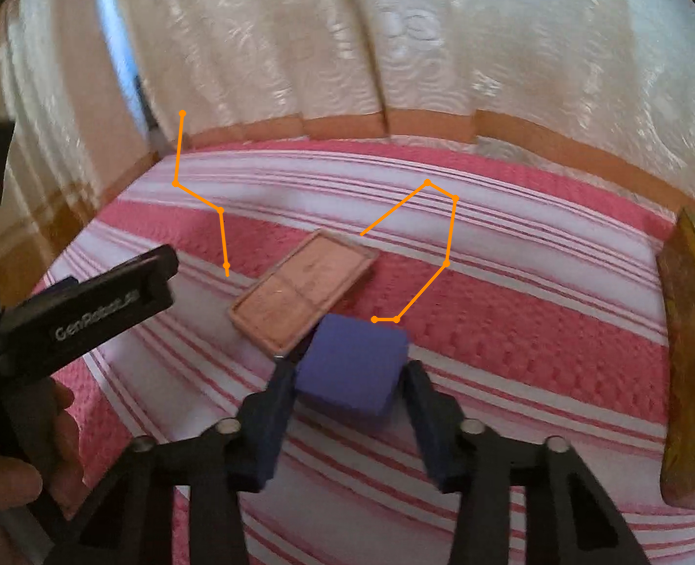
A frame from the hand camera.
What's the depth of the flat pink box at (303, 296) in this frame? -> 0.141 metres
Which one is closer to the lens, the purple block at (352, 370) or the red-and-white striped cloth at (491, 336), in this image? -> the purple block
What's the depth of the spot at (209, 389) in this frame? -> 0.134 metres
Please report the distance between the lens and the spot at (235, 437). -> 0.069 metres
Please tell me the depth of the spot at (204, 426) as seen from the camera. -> 0.120 metres
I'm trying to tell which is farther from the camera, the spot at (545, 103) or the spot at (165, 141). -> the spot at (165, 141)
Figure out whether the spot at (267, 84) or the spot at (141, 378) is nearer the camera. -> the spot at (141, 378)
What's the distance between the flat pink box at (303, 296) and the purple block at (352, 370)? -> 0.046 metres
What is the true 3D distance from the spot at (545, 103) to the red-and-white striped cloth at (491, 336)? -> 0.226 metres
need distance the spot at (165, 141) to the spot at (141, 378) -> 0.456 metres
